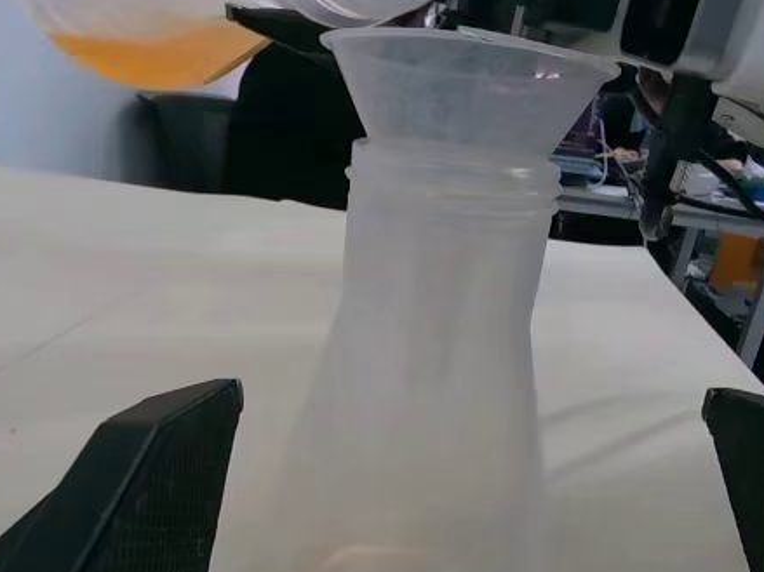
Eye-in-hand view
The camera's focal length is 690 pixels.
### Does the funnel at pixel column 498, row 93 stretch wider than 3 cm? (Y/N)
N

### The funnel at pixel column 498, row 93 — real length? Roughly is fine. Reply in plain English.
That's around 5 cm.

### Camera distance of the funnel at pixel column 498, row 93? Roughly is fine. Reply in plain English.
I'd say 12 cm.

